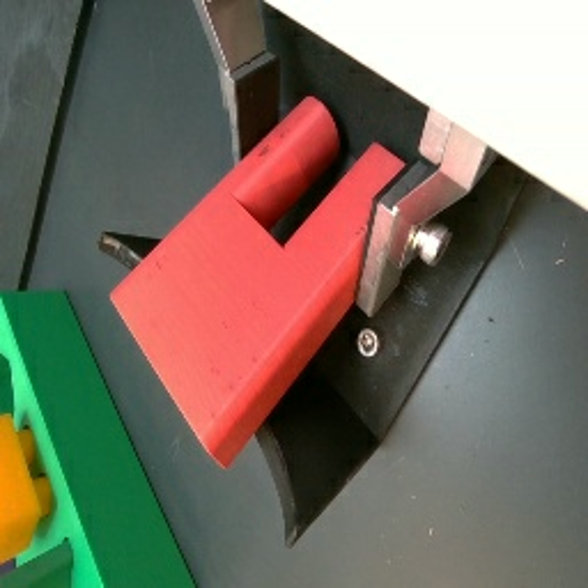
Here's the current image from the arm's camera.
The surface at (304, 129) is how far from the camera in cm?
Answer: It's about 15.9 cm away.
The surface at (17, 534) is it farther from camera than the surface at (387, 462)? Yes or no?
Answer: Yes
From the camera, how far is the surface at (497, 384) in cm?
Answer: It's about 13.8 cm away.
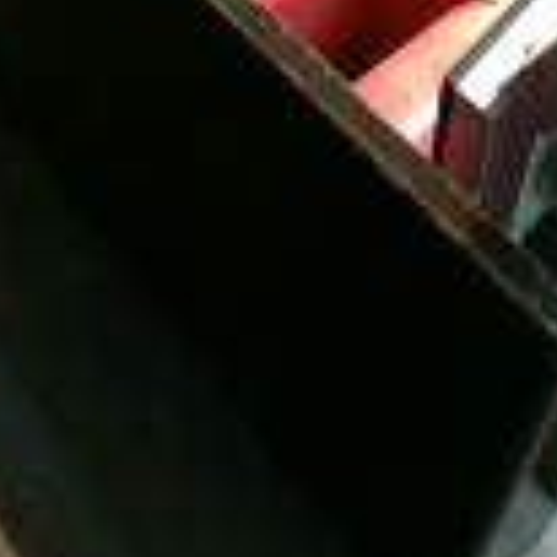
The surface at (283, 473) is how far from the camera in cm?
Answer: It's about 11.6 cm away.
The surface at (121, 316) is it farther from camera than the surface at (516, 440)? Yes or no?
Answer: Yes
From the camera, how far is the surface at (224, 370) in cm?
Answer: It's about 11.9 cm away.
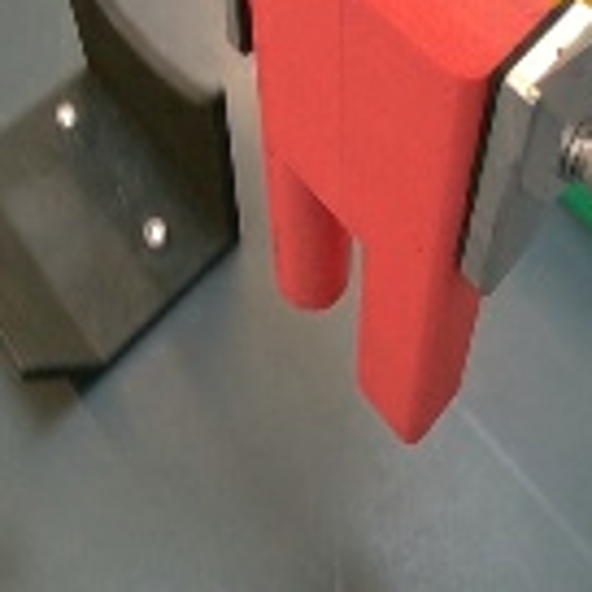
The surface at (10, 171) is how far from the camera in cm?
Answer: It's about 33.4 cm away.
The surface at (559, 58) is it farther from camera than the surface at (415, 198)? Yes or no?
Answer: No
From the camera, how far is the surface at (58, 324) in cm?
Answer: It's about 29.1 cm away.
